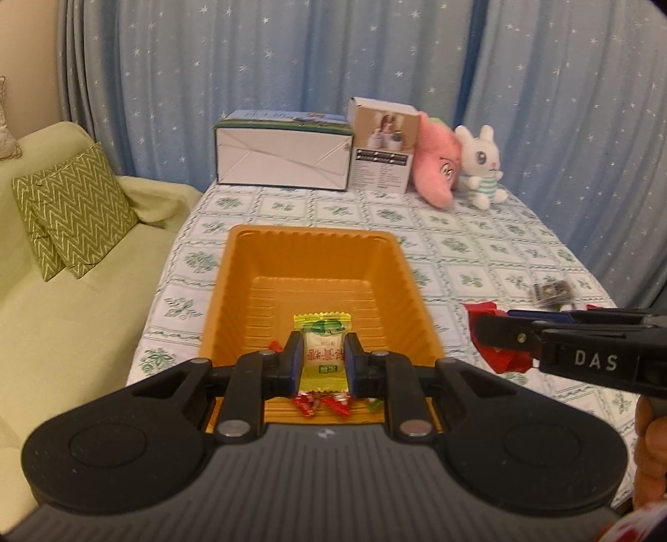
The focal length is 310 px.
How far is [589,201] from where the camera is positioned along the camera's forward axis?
799mm

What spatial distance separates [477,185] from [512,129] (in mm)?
334

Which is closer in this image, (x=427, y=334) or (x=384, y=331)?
(x=427, y=334)

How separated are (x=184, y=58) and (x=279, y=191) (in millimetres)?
707

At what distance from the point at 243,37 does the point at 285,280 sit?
80.1 centimetres

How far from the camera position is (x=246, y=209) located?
0.541 m

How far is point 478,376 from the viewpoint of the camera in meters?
0.082

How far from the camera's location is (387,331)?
0.350 meters

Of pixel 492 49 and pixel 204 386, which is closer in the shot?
pixel 204 386

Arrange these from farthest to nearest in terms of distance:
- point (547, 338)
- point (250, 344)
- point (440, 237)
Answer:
point (440, 237), point (250, 344), point (547, 338)

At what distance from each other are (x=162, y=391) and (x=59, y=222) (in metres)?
1.060

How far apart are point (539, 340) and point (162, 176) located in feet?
4.340

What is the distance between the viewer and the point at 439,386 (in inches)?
3.46

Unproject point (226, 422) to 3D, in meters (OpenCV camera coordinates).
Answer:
(-0.023, 0.036, 0.061)

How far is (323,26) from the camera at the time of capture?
0.732m

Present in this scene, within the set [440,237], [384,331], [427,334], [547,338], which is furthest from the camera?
[440,237]

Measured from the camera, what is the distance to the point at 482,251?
1.694 feet

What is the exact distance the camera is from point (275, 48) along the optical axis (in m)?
0.747

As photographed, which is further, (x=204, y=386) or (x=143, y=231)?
(x=143, y=231)

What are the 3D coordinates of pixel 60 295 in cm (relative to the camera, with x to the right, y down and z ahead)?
(-84.2, 10.1, 71.5)

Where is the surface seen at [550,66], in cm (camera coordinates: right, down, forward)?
(67.7, -59.6, 61.0)

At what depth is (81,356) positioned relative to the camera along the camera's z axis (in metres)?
0.592

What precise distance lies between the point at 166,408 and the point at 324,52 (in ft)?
3.223
